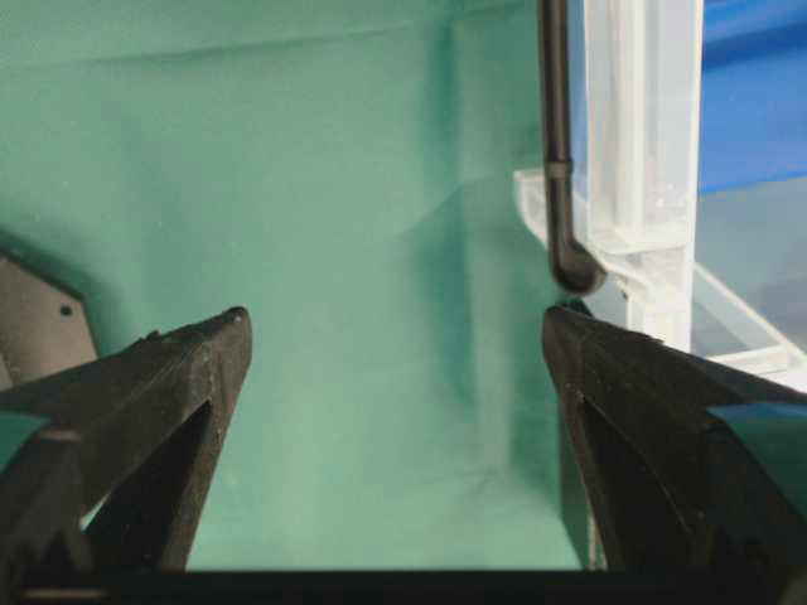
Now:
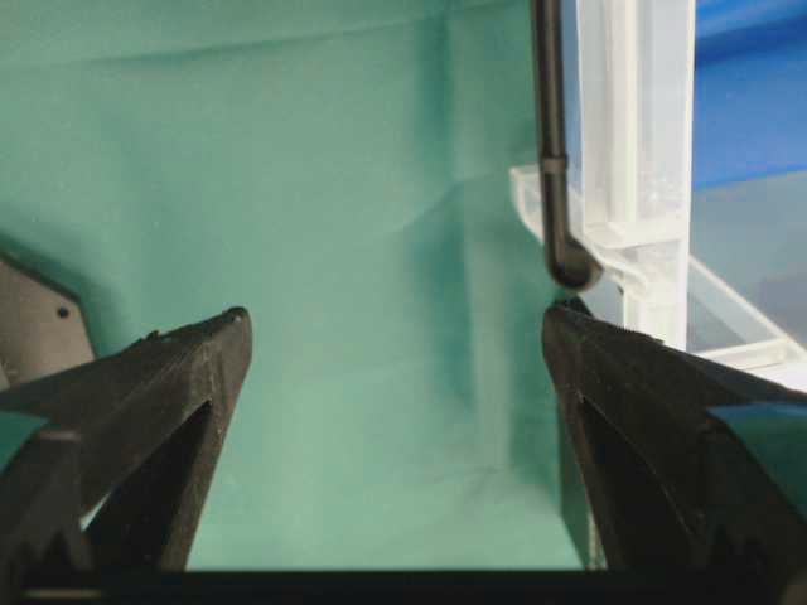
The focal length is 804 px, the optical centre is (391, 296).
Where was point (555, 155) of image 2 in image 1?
[560, 160]
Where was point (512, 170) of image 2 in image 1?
[516, 173]
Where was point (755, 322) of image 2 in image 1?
[759, 328]
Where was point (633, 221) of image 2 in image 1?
[638, 227]
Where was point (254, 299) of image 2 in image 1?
[254, 299]
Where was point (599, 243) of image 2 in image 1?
[604, 249]
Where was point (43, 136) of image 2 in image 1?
[47, 134]
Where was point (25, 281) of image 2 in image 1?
[28, 279]
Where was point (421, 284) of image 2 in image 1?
[423, 285]
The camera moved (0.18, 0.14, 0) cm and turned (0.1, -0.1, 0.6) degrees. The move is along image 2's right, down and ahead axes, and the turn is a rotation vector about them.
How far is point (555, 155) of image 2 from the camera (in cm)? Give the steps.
Same point in image 1: (560, 160)
Lens distortion: small
Corrected for the turn = (560, 160) rotated by (-0.1, 0.1, -0.6) degrees = (560, 160)
Disparity in x = 560 - 555 = 5 px, too small to triangulate
Depth by eye ≈ 26.7 cm
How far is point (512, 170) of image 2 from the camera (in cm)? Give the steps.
Same point in image 1: (516, 173)
Lens distortion: small
Corrected for the turn = (516, 173) rotated by (-0.1, 0.1, -0.6) degrees = (516, 173)
Disparity in x = 516 - 512 = 4 px, too small to triangulate
Depth by eye ≈ 36.3 cm
